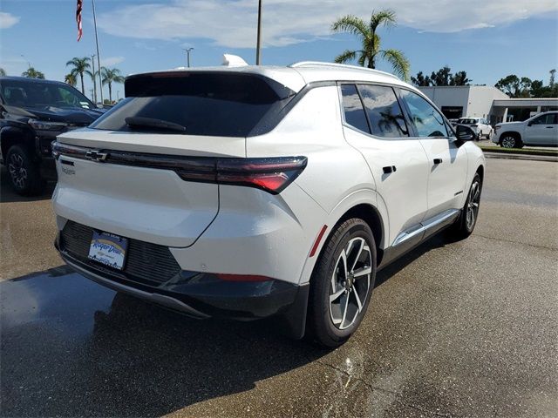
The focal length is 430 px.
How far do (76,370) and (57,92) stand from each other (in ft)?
22.4

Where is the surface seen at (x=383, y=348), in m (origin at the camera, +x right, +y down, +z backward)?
(0.68, 0.92, -2.82)

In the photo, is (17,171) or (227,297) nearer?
(227,297)

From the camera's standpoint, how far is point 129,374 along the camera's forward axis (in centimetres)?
247

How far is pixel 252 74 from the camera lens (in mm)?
2441

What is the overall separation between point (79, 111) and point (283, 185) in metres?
6.17

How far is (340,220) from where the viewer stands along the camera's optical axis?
2617mm

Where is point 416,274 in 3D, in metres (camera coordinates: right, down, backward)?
(1.31, 0.63, -4.11)

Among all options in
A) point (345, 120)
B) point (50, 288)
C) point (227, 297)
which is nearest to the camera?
point (227, 297)

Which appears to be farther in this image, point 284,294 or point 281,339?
point 281,339

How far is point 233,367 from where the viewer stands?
2.58m

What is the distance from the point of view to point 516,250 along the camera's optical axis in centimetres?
494

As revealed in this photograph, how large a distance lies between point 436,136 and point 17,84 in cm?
702

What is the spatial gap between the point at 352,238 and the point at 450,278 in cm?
184

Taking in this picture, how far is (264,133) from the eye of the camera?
2.25 meters

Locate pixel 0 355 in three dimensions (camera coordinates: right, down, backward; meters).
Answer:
(-1.70, 0.90, -2.63)

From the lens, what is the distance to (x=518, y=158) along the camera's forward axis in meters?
16.3

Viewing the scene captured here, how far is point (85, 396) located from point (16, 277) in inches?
79.5

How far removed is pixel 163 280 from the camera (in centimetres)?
226

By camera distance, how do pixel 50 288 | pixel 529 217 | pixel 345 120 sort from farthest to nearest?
1. pixel 529 217
2. pixel 50 288
3. pixel 345 120

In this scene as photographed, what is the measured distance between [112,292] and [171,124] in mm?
1757

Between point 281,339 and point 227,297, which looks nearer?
point 227,297

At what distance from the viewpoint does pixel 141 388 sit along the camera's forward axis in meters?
2.35
